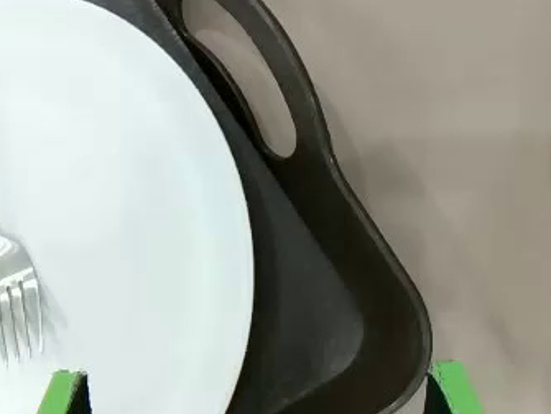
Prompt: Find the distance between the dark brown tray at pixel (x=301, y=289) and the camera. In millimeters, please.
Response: ~237 mm

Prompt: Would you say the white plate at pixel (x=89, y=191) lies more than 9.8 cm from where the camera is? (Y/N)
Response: Y

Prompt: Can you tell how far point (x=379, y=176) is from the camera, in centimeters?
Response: ~24.3 cm

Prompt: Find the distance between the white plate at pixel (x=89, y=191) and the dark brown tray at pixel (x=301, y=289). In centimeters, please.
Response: ~9.4 cm

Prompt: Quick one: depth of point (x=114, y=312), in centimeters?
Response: ~22.8 cm

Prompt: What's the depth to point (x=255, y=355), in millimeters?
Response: ~234 mm

